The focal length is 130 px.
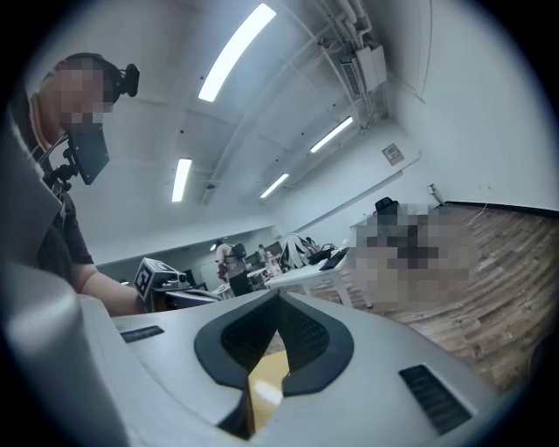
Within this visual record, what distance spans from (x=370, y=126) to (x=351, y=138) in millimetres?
763

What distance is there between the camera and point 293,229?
5765 millimetres

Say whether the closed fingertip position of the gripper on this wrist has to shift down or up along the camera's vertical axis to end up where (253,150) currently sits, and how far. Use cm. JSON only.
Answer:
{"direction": "up", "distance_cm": 196.4}

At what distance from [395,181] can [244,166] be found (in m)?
4.58

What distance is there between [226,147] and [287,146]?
5.793 feet

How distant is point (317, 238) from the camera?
5.11 metres

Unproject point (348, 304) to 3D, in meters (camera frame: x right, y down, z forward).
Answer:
(0.567, 0.660, 0.879)

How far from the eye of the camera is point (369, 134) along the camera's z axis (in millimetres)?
3280

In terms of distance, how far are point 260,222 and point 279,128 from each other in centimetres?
369.7

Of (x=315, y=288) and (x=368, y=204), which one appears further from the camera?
(x=368, y=204)

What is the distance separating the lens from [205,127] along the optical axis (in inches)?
84.65

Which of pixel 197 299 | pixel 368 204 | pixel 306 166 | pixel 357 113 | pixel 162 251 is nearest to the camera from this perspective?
pixel 197 299

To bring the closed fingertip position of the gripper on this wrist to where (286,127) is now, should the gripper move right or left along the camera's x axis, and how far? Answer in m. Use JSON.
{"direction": "right", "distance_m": 0.226}

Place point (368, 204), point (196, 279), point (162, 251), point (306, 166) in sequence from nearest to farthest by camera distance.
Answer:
point (162, 251), point (368, 204), point (306, 166), point (196, 279)

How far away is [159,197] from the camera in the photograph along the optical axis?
3.22 metres

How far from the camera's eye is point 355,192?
3944 mm

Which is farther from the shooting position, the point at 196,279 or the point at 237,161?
the point at 196,279

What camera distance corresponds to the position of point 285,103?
222.8 centimetres

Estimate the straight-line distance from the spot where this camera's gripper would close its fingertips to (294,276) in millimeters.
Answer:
1233

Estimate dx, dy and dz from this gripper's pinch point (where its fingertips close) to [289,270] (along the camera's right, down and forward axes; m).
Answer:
(0.162, 0.561, 1.505)

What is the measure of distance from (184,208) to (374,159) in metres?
6.30

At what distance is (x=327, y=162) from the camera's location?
171.49 inches

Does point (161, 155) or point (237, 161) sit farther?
point (237, 161)

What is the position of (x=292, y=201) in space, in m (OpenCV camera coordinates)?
(0.640, -0.902, 5.602)

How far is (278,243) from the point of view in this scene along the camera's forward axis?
5993 millimetres

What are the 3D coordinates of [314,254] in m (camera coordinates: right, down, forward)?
(0.379, 0.328, 1.278)

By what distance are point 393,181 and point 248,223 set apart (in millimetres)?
5288
